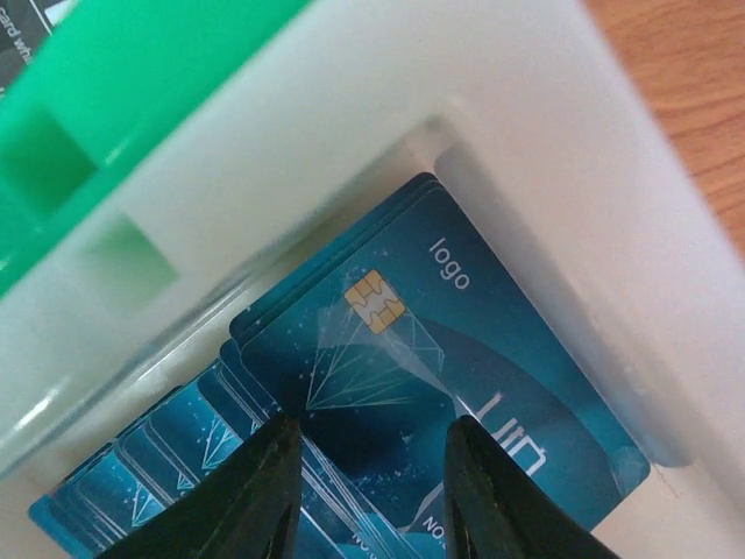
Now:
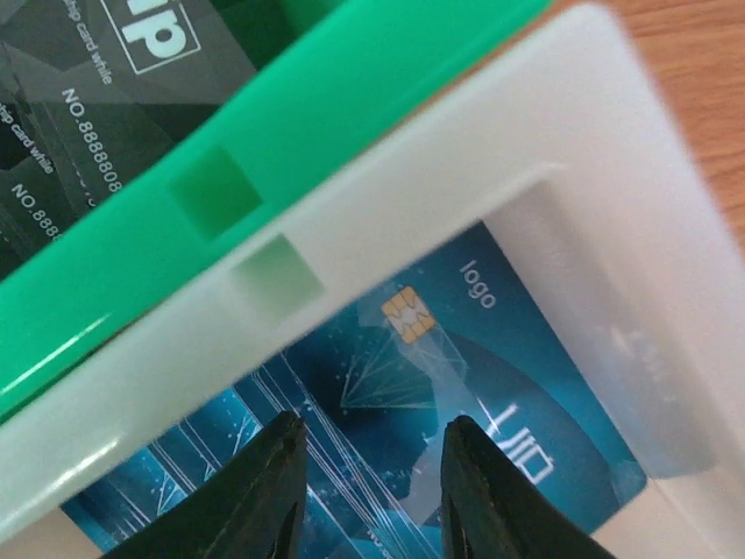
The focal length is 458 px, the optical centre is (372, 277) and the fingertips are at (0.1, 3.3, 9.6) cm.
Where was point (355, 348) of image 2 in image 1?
[318, 343]
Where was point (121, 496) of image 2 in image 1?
[93, 508]
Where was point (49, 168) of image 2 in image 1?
out of view
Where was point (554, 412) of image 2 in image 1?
[545, 401]
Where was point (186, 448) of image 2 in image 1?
[156, 457]
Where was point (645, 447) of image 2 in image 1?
[645, 432]
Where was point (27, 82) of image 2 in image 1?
out of view
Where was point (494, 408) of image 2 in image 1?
[477, 399]
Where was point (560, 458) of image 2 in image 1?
[553, 449]
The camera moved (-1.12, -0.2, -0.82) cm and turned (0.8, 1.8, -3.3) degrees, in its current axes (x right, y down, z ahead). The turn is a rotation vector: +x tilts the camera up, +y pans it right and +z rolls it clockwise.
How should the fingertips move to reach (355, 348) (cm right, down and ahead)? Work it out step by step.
In image 1: (318, 343)
Lens distortion: small
With the camera's turn undone = (318, 343) rotated by (-0.8, -1.8, 3.3) degrees = (299, 346)
Shift in x = 299 − 355 = -56 px
Pixels from centre = 299 − 372 = -73 px
Depth = (focal length × move right − pixels from centre × move ahead) ÷ shift = (458 × (-1.12) − (-73) × (-0.82)) ÷ (-56) = (-512.96 − 59.86) ÷ (-56) = -572.82 ÷ (-56) = 10.2 cm
Right of the camera = (x − centre x) × depth ÷ focal length = (355 − 372) × 10.2 ÷ 458 = -0.4 cm
Down from the camera = (y − centre y) × depth ÷ focal length = (348 − 277) × 10.2 ÷ 458 = 1.6 cm
Offset = (right, down, depth) − fingertips = (-0.4, 1.6, 10.2) − (0.1, 3.3, 9.6) = (-0.5, -1.7, 0.6) cm
Is that point where the fingertips would close? maybe
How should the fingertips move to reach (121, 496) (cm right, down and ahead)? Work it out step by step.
In image 1: (93, 508)
Lens distortion: small
With the camera's turn undone = (93, 508) rotated by (-0.8, -1.8, 3.3) degrees = (57, 504)
Shift in x = 57 − 121 = -64 px
Pixels from centre = 57 − 372 = -315 px
Depth = (focal length × move right − pixels from centre × move ahead) ÷ shift = (458 × (-1.12) − (-315) × (-0.82)) ÷ (-64) = (-512.96 − 258.3) ÷ (-64) = -771.26 ÷ (-64) = 12.1 cm
Right of the camera = (x − centre x) × depth ÷ focal length = (121 − 372) × 12.1 ÷ 458 = -6.6 cm
Down from the camera = (y − centre y) × depth ÷ focal length = (496 − 277) × 12.1 ÷ 458 = 5.8 cm
Offset = (right, down, depth) − fingertips = (-6.6, 5.8, 12.1) − (0.1, 3.3, 9.6) = (-6.7, 2.5, 2.5) cm
Is that point where the fingertips would close? no
